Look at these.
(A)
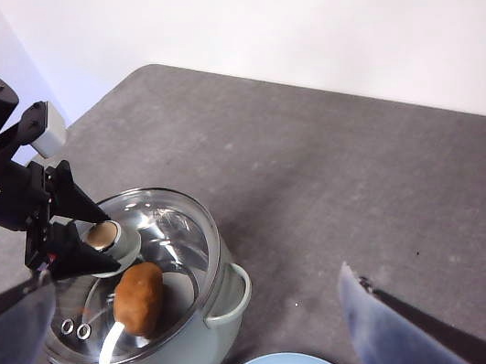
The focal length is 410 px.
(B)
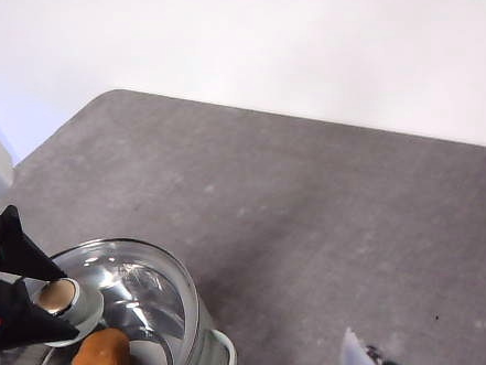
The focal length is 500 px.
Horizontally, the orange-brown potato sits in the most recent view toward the left.
